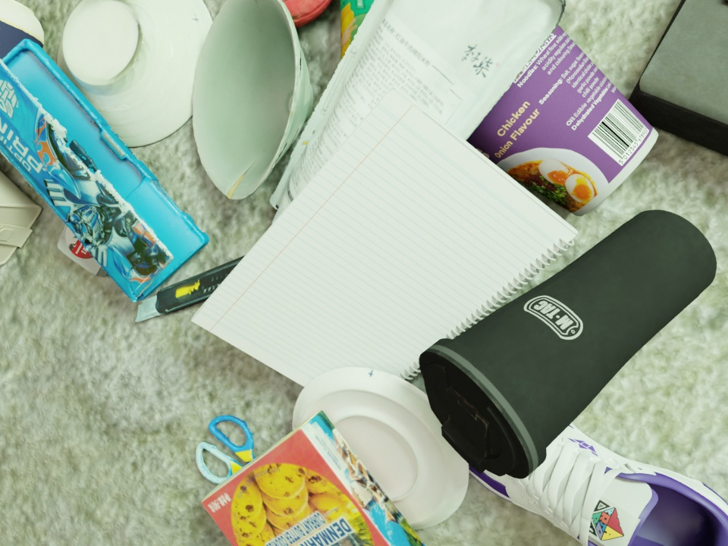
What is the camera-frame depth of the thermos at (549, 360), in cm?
49.5
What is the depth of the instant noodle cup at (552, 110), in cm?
52.9
